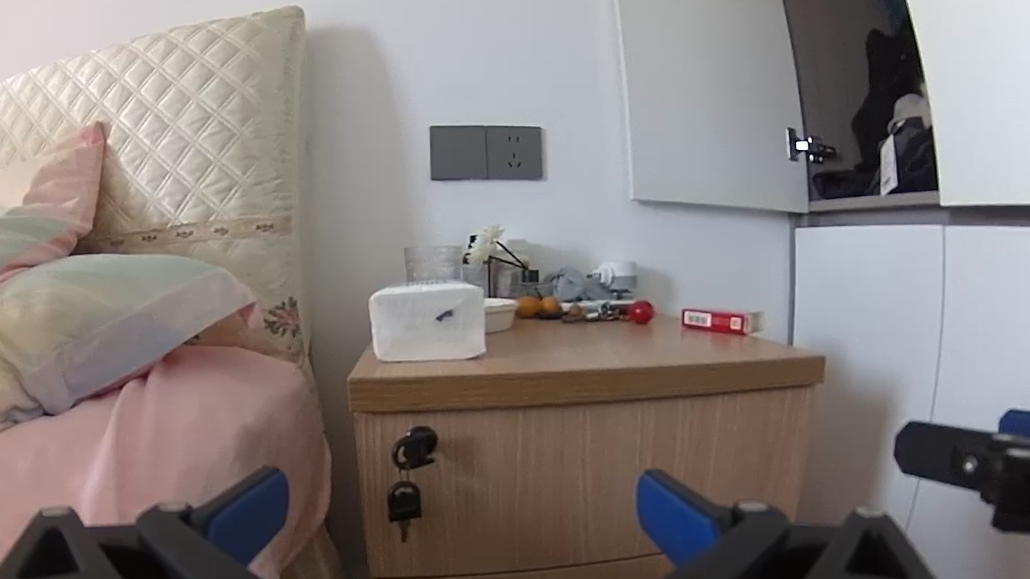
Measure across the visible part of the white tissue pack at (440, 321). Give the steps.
Real span ≈ 8.9 cm
Endpoints: (371, 325), (485, 319)
Apparent span = √((485 - 371)² + (325 - 319)²) = 114 px
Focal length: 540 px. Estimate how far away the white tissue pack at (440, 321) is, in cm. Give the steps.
Depth = focal length · real span / apparent span = 540 · 8.9 / 114 = 42.2 cm
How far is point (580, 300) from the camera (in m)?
0.747
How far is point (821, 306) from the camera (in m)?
0.767
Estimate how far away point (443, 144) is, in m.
0.775
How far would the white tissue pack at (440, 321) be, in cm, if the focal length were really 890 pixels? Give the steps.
Depth = focal length · real span / apparent span = 890 · 8.9 / 114 = 69.5 cm
